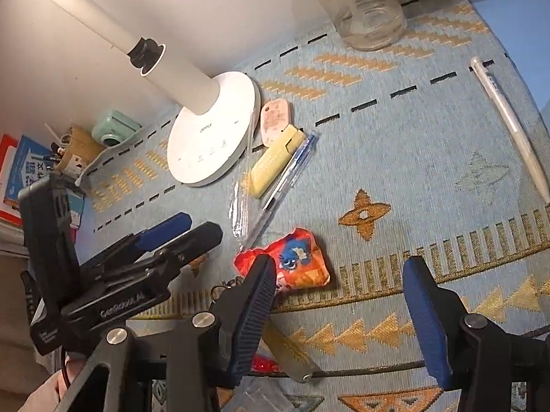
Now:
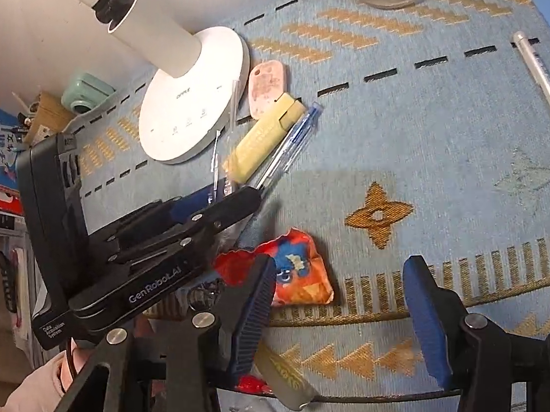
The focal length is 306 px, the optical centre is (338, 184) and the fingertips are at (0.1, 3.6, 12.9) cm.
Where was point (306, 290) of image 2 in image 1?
[308, 275]
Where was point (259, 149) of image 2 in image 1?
[270, 170]
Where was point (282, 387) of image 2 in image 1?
[290, 365]
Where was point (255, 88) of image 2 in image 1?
[266, 122]
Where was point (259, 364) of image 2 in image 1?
[270, 345]
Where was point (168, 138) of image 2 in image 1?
[194, 165]
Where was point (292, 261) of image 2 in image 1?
[296, 253]
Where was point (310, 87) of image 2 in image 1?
[309, 119]
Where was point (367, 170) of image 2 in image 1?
[354, 180]
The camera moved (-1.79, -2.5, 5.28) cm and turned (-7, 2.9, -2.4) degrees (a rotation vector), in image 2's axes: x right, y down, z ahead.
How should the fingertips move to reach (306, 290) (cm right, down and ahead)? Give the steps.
In image 1: (308, 275)
Lens distortion: small
Corrected for the turn = (308, 275) rotated by (7, -2.9, 2.4) degrees = (290, 234)
Parallax in y = 234 − 290 = -56 px
Pixels from centre = 234 − 184 = 50 px
Depth = (focal length × move down − pixels from centre × move ahead) / parallax = (306 × (-2.5) − 50 × 5.28) / (-56) = (-765 − 264) / (-56) = -1029 / (-56) = 18.4 cm
Right of the camera ≈ -2.0 cm
Down from the camera ≈ 6.7 cm
Offset = (right, down, depth) − fingertips = (-2.0, 6.7, 18.4) − (0.1, 3.6, 12.9) = (-2.1, 3.1, 5.5) cm
Between the fingers? no
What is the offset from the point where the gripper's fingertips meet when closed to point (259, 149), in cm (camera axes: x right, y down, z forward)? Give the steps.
In image 1: (270, 170)
Lens distortion: small
Corrected for the turn = (270, 170) rotated by (7, -2.9, 2.4) degrees = (254, 128)
Parallax in y = 128 − 149 = -21 px
Pixels from centre = 128 − 184 = -56 px
Depth = (focal length × move down − pixels from centre × move ahead) / parallax = (306 × (-2.5) − (-56) × 5.28) / (-21) = (-765 − (-295.68)) / (-21) = -469.32 / (-21) = 22.3 cm
Right of the camera ≈ -6.0 cm
Down from the camera ≈ -2.6 cm
Offset = (right, down, depth) − fingertips = (-6.0, -2.6, 22.3) − (0.1, 3.6, 12.9) = (-6.1, -6.2, 9.4) cm
Between the fingers? no
